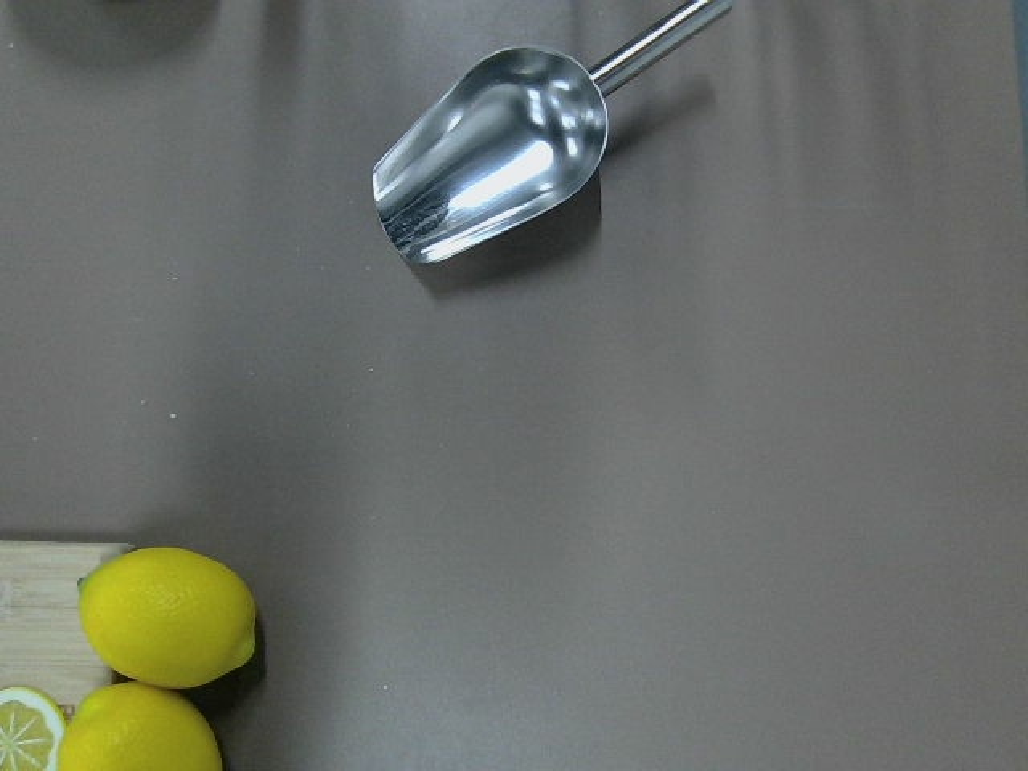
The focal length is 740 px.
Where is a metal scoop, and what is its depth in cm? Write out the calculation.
Position in the image: (511, 143)
Edge pixels: (497, 53), (598, 161)
Size in pixels = √((598 − 497)² + (161 − 53)²) = 148 px
Real size ≈ 8.8 cm
Distance from the camera = focal length × real size / size in pixels = 740 × 8.8 / 148 = 44.0 cm
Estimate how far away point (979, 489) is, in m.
0.449
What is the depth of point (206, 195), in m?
0.455
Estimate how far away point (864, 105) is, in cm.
48.0
